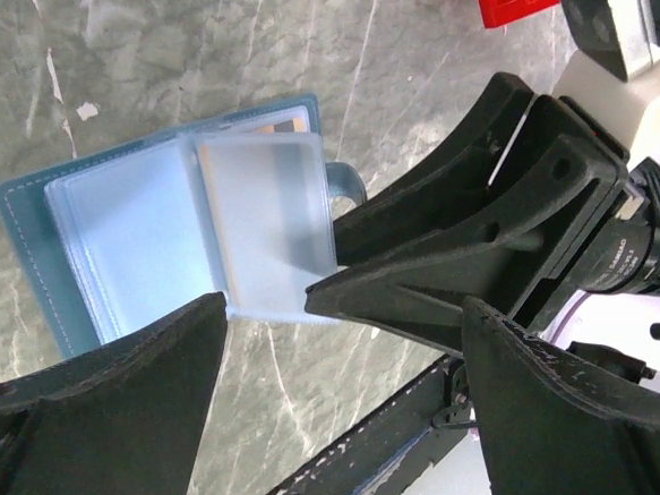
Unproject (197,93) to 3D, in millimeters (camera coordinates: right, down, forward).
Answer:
(-59, -69, 223)

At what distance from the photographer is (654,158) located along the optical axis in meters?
0.594

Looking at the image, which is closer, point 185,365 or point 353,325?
point 185,365

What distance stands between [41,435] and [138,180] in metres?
0.156

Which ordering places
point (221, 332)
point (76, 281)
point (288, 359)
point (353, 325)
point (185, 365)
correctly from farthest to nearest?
point (353, 325)
point (288, 359)
point (76, 281)
point (221, 332)
point (185, 365)

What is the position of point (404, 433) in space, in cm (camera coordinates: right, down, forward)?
(6.8, 16.8, 43.8)

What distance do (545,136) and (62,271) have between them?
7.83 inches

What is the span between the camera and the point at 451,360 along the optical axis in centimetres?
46.7

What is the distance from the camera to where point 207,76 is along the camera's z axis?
22.5 cm

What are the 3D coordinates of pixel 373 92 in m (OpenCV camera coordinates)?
(0.027, -0.096, 0.301)

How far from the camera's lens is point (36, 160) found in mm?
187

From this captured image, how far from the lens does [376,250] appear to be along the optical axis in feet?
0.745

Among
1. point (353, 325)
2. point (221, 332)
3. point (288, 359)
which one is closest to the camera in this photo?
point (221, 332)

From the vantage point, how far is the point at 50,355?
209 millimetres

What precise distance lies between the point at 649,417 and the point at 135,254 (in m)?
0.197

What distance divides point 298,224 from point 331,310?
0.039 metres

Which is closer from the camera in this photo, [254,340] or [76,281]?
[76,281]

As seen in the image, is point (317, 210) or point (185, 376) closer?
point (185, 376)

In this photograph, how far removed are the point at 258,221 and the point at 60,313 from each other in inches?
3.49

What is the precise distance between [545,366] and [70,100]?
18.8 centimetres

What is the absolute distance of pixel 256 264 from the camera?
0.226m

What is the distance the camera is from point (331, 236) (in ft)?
0.699

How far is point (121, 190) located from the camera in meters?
0.203
